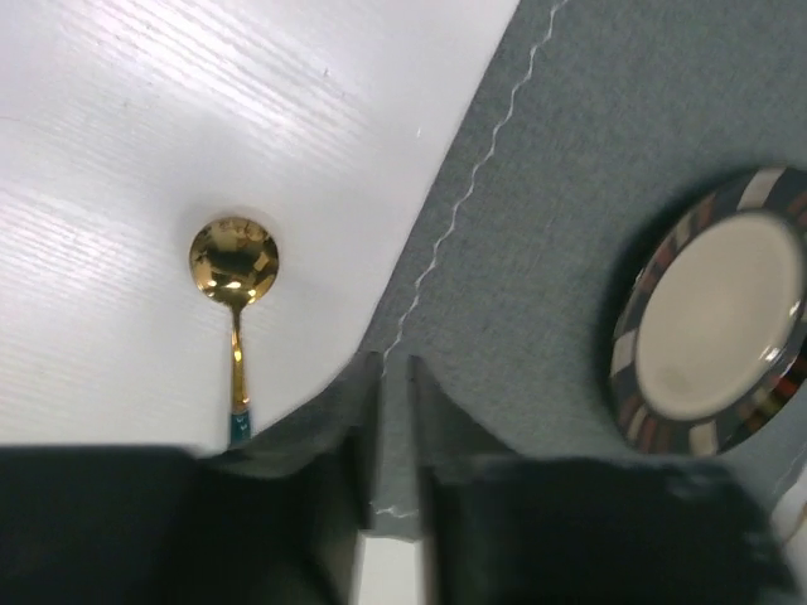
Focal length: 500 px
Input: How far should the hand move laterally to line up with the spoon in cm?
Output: Left: 7.9 cm
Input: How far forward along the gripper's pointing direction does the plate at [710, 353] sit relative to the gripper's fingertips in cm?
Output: 12.7 cm
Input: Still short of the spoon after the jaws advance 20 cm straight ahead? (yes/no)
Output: No
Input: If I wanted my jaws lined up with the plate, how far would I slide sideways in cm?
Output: Right: 23.1 cm
